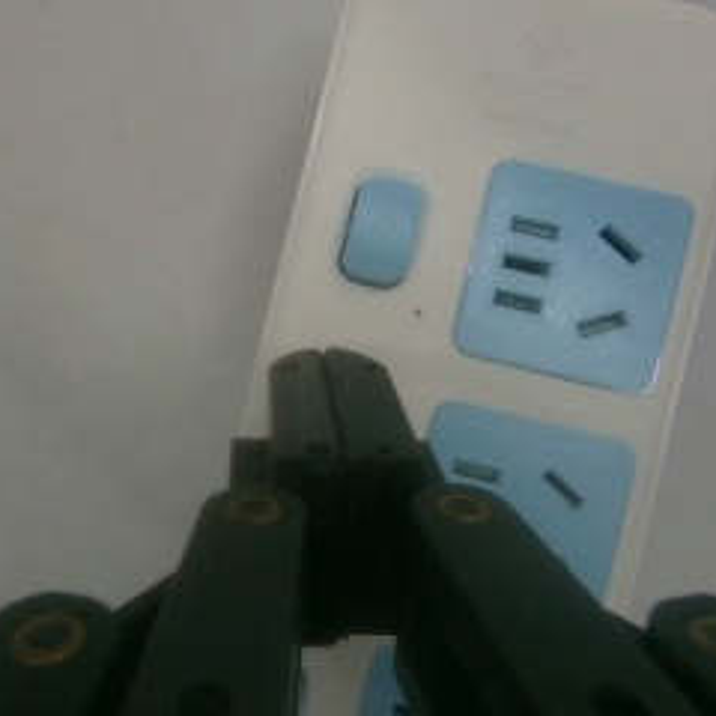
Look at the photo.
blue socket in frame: Yes
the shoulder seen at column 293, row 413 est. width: Not in the image
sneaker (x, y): Not in the image
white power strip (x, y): column 529, row 281
